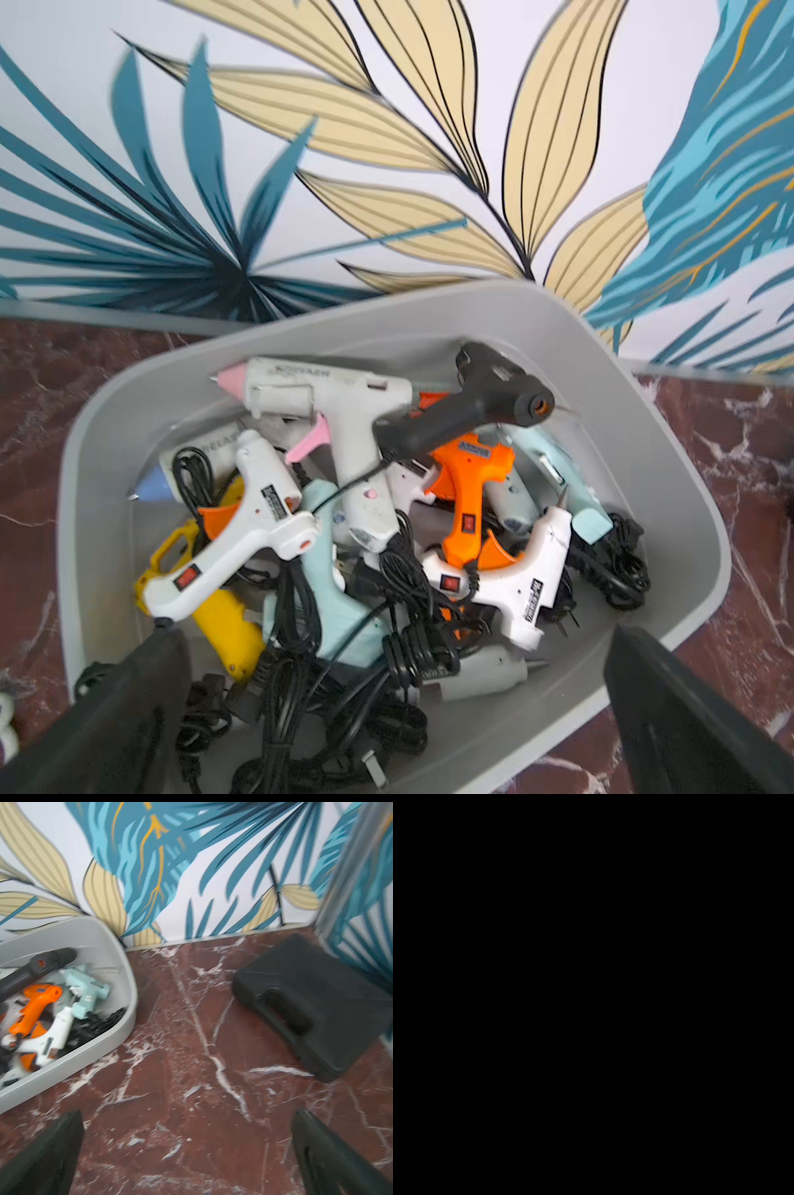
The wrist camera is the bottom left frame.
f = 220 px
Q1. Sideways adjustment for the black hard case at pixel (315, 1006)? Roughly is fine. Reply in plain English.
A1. From here, 22cm right.

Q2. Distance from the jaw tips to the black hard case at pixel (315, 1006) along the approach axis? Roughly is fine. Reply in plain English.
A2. Approx. 27cm.

